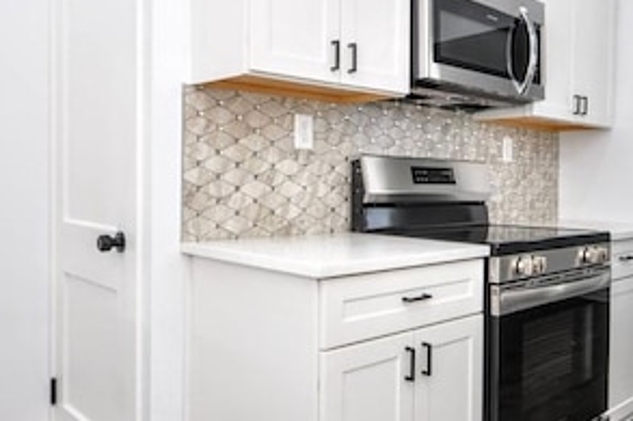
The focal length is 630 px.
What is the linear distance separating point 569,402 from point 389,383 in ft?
3.02

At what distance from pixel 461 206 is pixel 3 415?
1995mm

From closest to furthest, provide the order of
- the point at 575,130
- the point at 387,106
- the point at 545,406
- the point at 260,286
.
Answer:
the point at 260,286, the point at 545,406, the point at 387,106, the point at 575,130

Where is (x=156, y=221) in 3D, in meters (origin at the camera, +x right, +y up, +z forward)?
(-0.46, -0.03, 1.97)

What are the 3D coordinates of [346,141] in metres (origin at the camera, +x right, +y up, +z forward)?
(0.13, 0.27, 2.43)

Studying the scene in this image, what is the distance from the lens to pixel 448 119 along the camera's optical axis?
9.24 ft

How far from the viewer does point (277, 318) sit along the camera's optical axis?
165 cm

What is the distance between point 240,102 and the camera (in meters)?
2.14

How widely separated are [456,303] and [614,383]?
121cm

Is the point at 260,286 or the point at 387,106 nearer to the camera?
the point at 260,286

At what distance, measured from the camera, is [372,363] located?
63.8 inches

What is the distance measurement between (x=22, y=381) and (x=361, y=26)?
1902 mm

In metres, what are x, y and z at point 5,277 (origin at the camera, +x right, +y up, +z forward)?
(-1.16, -0.25, 2.62)

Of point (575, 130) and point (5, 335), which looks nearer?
point (5, 335)

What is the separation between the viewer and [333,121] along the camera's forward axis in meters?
2.39

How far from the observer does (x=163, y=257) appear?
1.99m

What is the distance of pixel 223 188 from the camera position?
2113 millimetres

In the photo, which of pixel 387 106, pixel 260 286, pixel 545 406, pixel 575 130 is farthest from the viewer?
pixel 575 130

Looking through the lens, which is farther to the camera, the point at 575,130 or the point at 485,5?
the point at 575,130

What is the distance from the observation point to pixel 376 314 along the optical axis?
5.32ft

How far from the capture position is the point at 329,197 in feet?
7.81

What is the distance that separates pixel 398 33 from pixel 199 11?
649mm

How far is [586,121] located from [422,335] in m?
1.87
